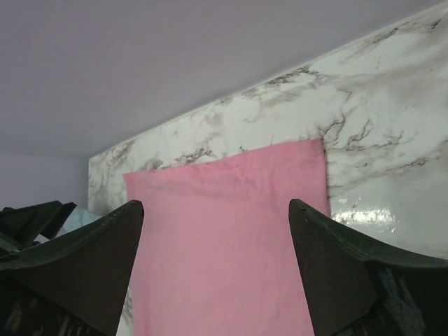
[INFO] fingers to the pink T-shirt near 215,273 forward along the gripper's axis: 64 millimeters.
